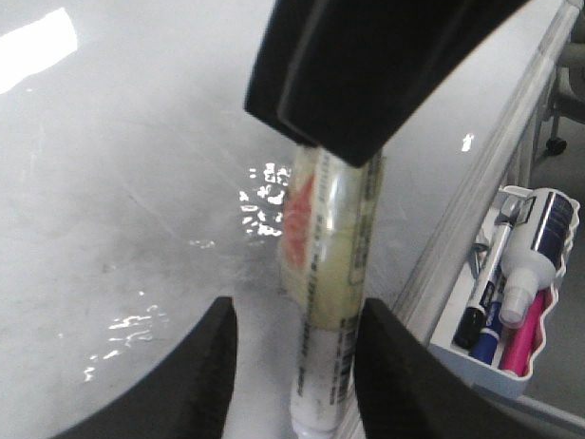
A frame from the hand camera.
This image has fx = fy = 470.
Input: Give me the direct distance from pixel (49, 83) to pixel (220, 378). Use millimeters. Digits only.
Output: 127
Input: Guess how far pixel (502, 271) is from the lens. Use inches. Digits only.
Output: 16
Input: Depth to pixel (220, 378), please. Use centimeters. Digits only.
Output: 10
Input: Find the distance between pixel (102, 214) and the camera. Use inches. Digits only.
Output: 6
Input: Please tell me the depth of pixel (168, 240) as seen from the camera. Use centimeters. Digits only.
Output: 17
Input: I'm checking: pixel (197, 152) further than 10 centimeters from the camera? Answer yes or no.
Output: yes
